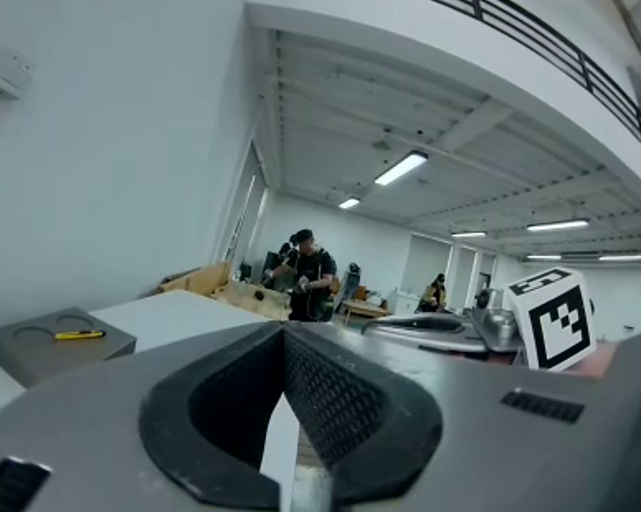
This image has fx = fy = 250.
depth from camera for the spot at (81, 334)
0.355 m, roughly.
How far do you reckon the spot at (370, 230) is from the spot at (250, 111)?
Roughly 3.871 m.
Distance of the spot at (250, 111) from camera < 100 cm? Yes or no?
no
